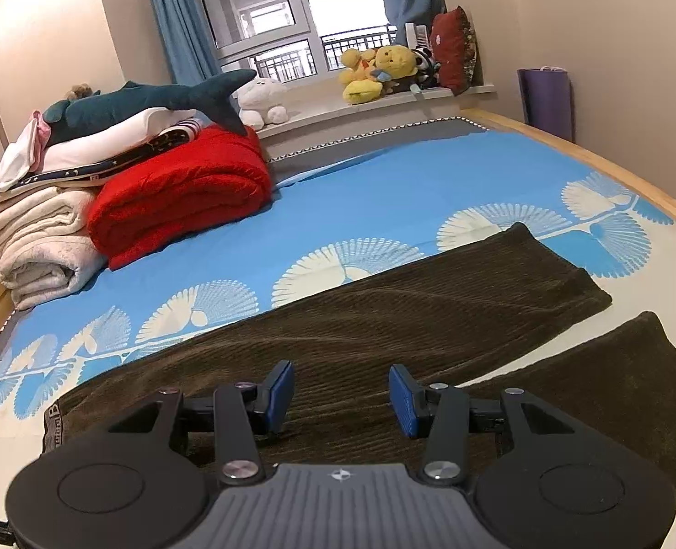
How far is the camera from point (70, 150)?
841 mm

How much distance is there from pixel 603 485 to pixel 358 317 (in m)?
0.453

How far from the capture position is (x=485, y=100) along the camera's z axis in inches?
50.70

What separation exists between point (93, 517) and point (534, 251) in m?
0.605

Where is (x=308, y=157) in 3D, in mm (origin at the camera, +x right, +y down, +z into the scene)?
(-113, -452, 1277)

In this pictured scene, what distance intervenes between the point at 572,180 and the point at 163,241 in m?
1.120

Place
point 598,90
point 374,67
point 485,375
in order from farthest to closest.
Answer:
point 374,67 → point 598,90 → point 485,375

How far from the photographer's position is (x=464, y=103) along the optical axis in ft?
4.255

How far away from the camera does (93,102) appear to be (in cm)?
87.1

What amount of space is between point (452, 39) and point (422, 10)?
55.2cm

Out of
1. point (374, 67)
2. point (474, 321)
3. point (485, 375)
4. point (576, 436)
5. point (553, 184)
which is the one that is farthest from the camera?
point (374, 67)

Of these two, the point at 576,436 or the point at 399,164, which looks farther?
the point at 399,164

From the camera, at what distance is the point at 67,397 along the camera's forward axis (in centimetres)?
45.8

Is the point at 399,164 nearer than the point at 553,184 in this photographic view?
No

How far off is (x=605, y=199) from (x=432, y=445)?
2.546ft

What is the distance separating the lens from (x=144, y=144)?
86.6 centimetres

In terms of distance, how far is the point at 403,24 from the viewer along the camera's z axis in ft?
4.798

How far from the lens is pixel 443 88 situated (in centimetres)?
128.6

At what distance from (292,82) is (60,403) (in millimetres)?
2128

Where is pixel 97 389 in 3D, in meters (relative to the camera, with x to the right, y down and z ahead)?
(-0.428, 0.197, 0.473)

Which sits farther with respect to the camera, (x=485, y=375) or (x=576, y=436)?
(x=485, y=375)

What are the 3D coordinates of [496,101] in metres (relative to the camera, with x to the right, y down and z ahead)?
(0.702, -0.787, 1.284)

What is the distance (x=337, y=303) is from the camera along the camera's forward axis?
0.535 meters
